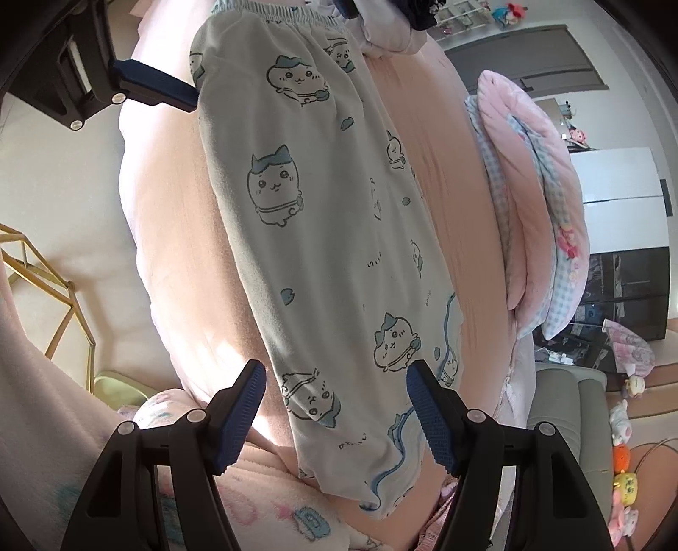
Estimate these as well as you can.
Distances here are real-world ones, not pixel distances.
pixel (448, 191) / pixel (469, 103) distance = 80.7cm.
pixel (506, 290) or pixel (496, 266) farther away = Pixel (506, 290).
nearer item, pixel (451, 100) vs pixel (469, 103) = Pixel (451, 100).
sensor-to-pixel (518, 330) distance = 71.7cm.
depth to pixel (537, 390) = 103.6cm.
